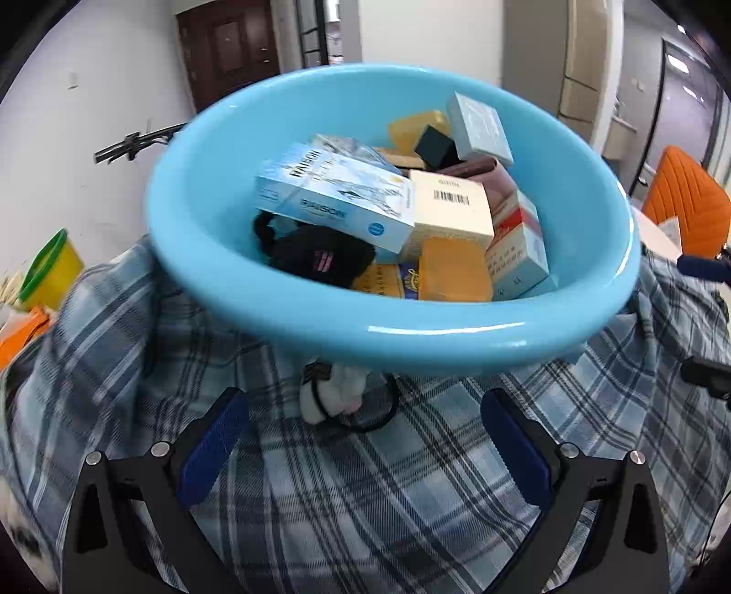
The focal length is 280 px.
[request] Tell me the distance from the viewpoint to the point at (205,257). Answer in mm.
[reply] 75 mm
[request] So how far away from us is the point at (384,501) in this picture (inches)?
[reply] 4.9 in
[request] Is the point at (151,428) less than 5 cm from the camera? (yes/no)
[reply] No
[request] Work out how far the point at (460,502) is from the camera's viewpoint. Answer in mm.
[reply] 122 mm
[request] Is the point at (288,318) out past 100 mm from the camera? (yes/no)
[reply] No
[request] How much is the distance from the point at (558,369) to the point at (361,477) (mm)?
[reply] 153 mm
